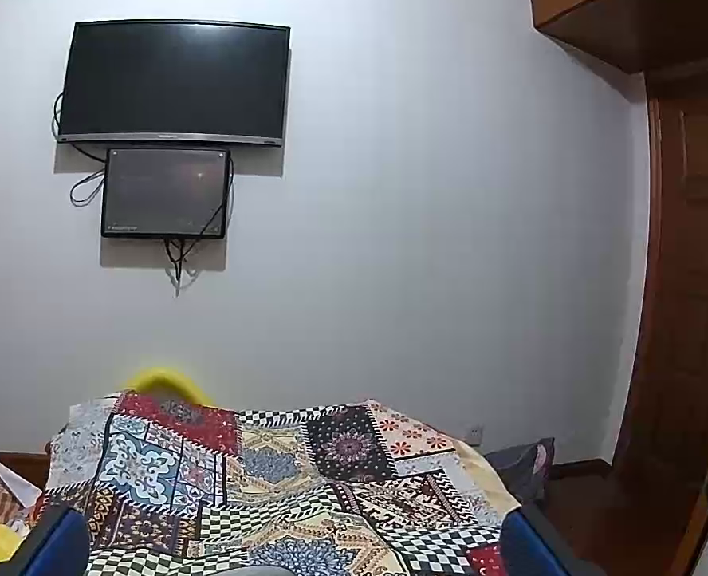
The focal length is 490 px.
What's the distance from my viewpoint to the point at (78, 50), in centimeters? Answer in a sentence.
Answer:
The point at (78, 50) sits 130 cm from the camera.
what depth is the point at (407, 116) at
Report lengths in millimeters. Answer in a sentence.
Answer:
In this image, the depth of the point at (407, 116) is roughly 1743 mm.
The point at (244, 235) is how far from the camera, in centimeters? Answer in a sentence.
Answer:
Seen from the camera, the point at (244, 235) lies at a depth of 160 cm.
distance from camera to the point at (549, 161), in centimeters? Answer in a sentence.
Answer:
Measured from the camera, the point at (549, 161) is 195 cm away.
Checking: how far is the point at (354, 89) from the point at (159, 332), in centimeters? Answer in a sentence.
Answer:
In the real scene, the point at (354, 89) and the point at (159, 332) are separated by 109 cm, point to point.
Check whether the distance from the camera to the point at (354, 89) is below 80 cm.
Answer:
No.
